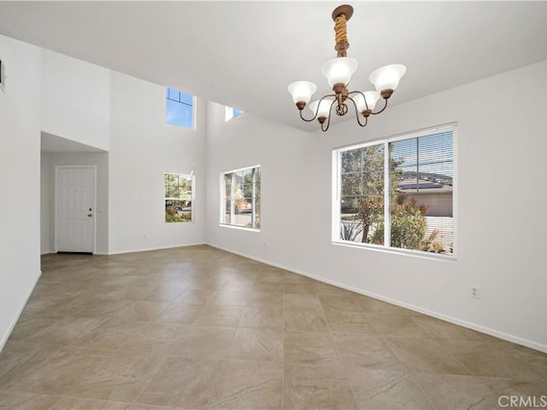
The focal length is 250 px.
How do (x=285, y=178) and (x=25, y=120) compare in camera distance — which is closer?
(x=25, y=120)

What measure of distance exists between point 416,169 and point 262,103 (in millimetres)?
2031

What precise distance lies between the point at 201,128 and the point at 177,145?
37.7 inches

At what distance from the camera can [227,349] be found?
202 centimetres

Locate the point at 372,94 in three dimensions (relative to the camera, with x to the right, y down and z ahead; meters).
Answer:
(0.74, -0.84, 1.91)

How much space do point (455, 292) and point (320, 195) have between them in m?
2.06

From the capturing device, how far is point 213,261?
16.9 ft

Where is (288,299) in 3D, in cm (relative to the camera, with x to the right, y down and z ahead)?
(18, 121, 315)

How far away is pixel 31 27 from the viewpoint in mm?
1657

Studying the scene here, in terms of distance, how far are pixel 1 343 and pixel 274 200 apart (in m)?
3.91

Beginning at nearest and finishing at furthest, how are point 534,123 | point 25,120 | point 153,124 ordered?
1. point 534,123
2. point 25,120
3. point 153,124

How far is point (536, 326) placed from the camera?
221 cm

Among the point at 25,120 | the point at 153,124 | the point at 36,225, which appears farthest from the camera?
the point at 153,124

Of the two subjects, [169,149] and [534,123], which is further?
[169,149]

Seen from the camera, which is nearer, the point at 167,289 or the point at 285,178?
the point at 167,289

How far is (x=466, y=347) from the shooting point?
2196 mm

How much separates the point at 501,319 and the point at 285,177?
3.32 meters

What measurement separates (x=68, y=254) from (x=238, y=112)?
5.24 metres

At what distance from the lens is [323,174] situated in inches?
156

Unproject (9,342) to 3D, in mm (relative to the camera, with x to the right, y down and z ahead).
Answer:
(-2297, 1190, 2013)

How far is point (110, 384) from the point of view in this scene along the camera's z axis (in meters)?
1.58

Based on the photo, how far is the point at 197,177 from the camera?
7.12 meters

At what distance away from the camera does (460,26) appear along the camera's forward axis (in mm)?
1752
